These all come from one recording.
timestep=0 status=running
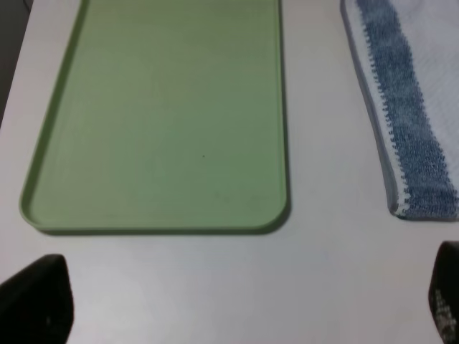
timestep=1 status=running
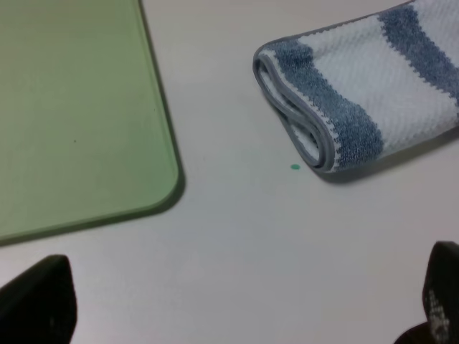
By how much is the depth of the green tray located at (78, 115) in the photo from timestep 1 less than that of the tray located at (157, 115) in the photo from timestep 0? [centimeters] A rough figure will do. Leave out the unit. 7
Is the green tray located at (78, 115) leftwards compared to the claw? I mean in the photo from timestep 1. yes
